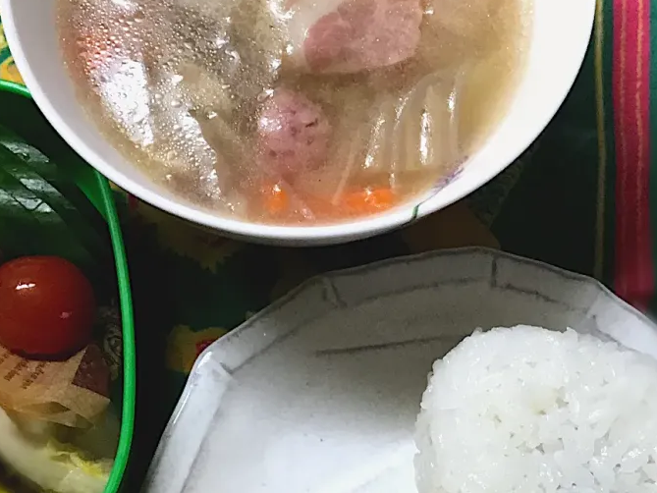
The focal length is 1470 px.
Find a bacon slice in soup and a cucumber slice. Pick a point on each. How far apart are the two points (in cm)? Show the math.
Bacon slice in soup: pixel (341, 25), depth ~ 34.3 cm
Cucumber slice: pixel (48, 193), depth ~ 37.1 cm
Difference across the image ~ 8.2 cm
Depth difference = 37.1 - 34.3 = 2.8 cm
Total distance = sqrt(difference across the image**2 + depth difference**2) = sqrt(8.2**2 + 2.8**2) = 8.7 cm
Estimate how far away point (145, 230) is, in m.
0.381
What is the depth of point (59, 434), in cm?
35.4
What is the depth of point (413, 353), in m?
0.367
